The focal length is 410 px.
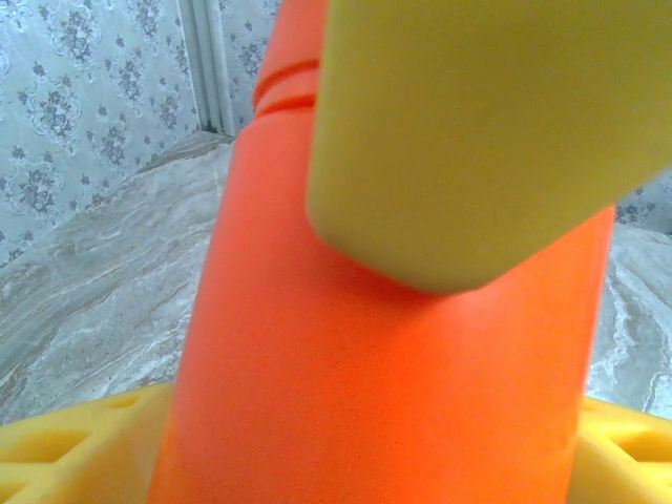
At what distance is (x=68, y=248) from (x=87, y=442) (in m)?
0.442

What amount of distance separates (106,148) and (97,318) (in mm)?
258

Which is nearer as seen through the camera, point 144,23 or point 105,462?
point 105,462

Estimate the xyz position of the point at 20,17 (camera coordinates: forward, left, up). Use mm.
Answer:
(388, 305, 224)

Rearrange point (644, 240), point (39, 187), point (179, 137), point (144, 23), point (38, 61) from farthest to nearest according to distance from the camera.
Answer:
point (179, 137)
point (144, 23)
point (644, 240)
point (39, 187)
point (38, 61)

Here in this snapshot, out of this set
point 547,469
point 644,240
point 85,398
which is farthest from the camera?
point 644,240

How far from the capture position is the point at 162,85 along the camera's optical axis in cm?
58.5

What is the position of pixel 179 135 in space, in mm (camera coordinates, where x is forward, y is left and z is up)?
(645, 255, 184)

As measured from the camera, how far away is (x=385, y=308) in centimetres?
3.8

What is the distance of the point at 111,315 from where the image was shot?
36.7cm

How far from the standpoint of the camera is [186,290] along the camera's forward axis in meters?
0.395

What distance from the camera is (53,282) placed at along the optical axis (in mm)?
393

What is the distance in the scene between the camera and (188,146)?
60.8cm

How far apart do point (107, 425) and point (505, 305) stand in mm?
67

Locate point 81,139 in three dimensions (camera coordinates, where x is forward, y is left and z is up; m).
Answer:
(0.479, 0.305, 0.133)

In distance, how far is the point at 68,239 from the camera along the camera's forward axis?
17.29 inches

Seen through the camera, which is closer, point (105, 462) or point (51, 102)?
point (105, 462)

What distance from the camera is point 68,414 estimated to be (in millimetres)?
73

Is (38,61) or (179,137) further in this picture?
(179,137)

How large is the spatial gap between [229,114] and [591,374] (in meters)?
0.628

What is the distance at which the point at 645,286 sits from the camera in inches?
17.11

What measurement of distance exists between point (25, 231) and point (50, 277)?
0.087 m

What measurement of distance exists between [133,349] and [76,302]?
85mm
